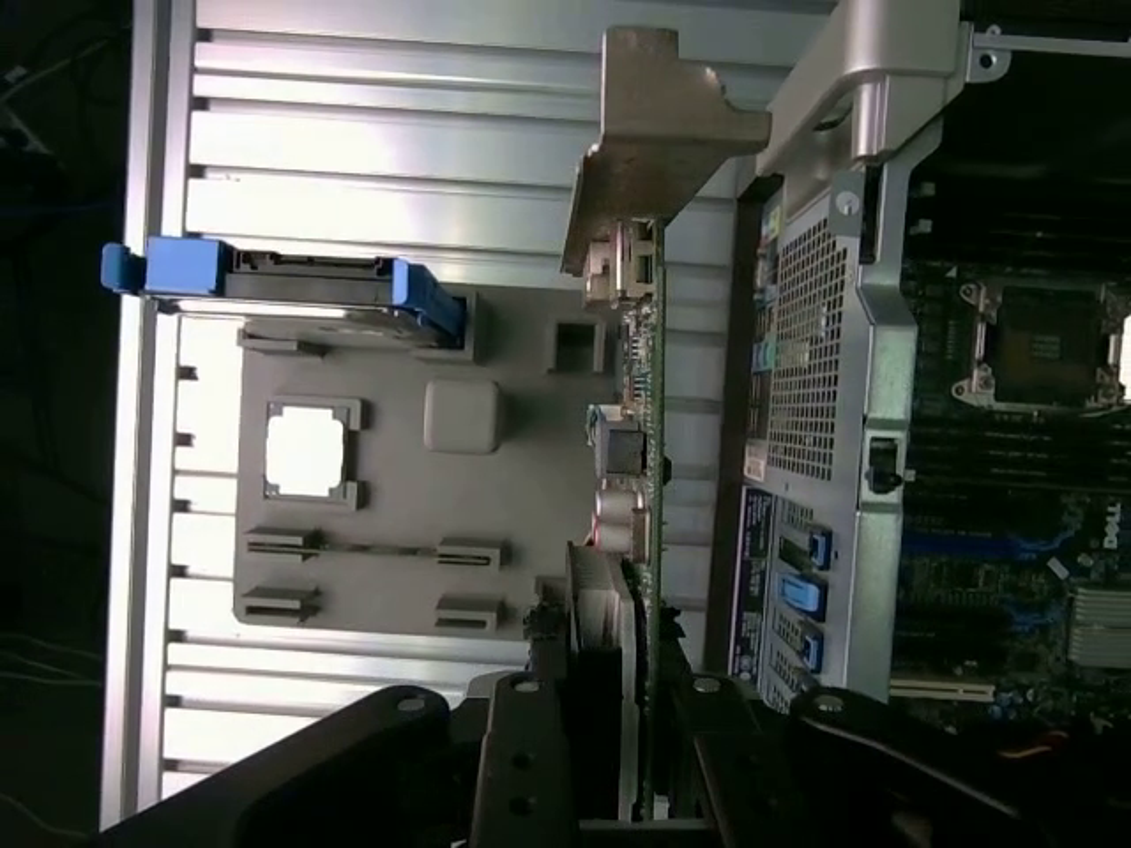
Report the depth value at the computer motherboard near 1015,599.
Around 399 mm
